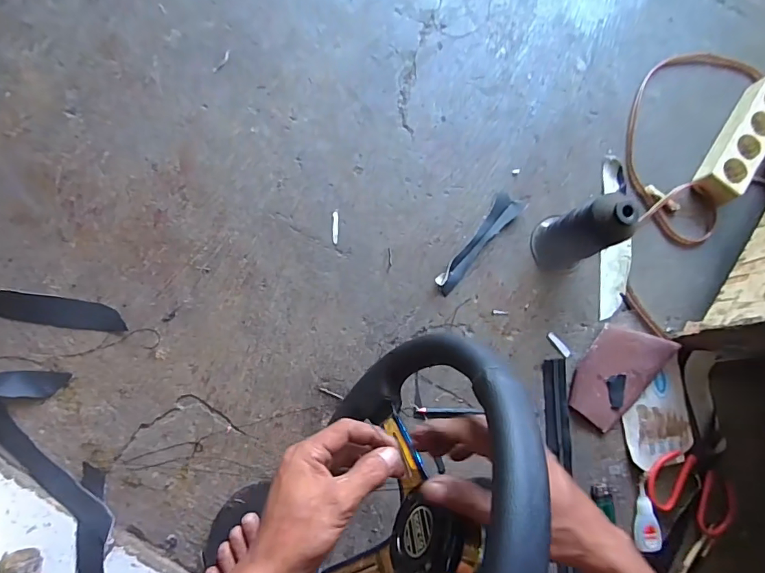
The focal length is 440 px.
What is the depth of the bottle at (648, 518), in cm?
57.4
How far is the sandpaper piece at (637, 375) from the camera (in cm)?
58.5
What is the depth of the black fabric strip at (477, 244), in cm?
58.2
